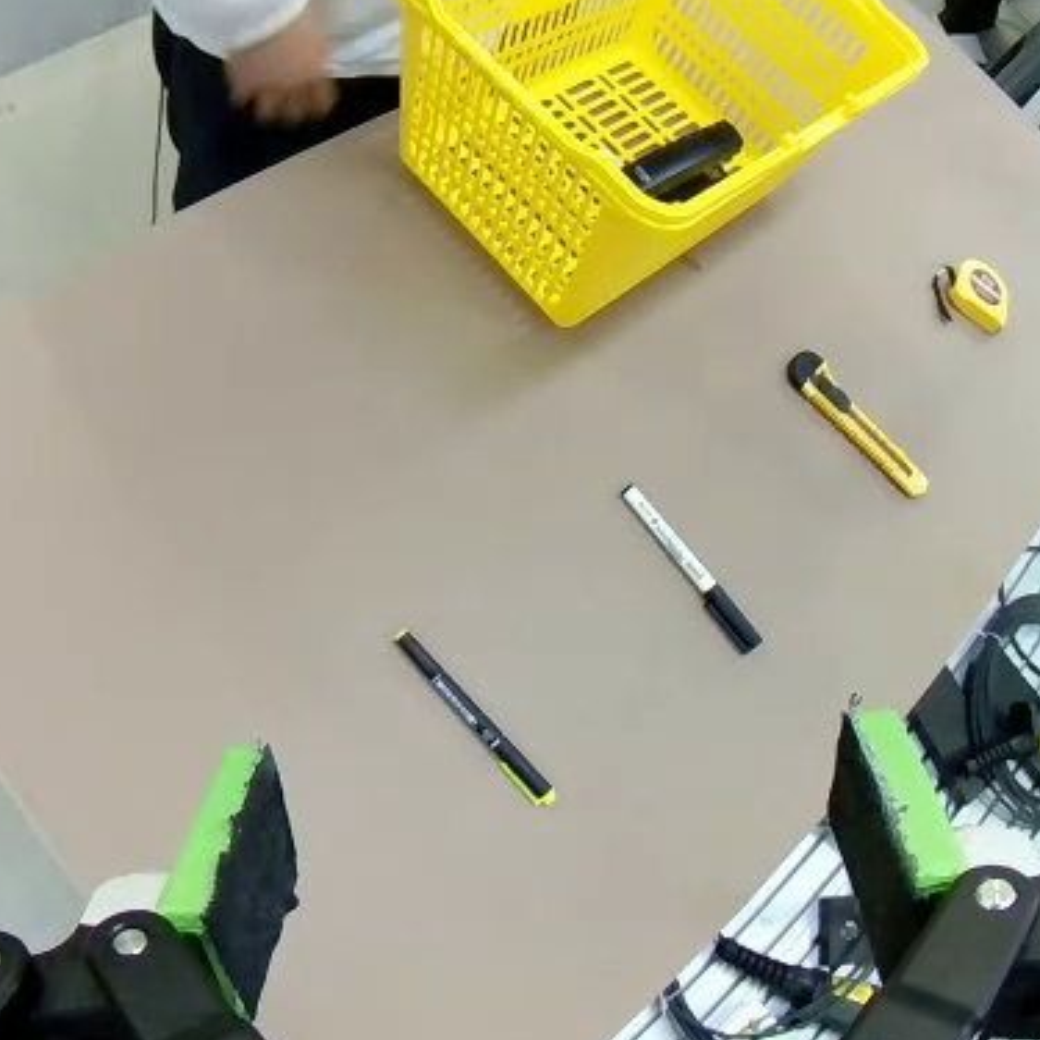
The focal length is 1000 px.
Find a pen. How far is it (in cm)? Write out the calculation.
Position in the image: (475, 714)
Endpoints: (401, 632), (548, 802)
Size in pixels = √((548 - 401)² + (802 - 632)²) = 225 px
Actual size ≈ 13.4 cm
Distance = focal length · actual size / size in pixels = 1000 · 13.4 / 225 = 59.6 cm
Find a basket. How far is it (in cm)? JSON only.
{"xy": [650, 76], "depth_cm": 84.3}
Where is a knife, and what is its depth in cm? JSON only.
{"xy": [861, 422], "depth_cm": 74.1}
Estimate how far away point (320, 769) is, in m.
0.551
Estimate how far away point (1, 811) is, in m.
1.255
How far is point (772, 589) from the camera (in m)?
0.677
